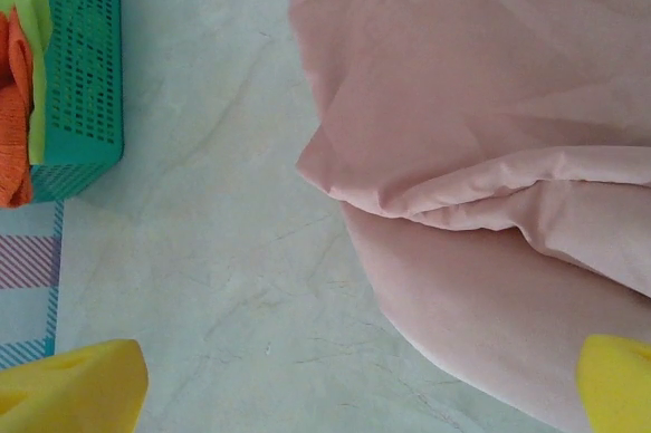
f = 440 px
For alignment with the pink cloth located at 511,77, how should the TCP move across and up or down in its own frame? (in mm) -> 83 mm right, 26 mm up
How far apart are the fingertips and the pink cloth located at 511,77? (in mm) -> Around 191 mm
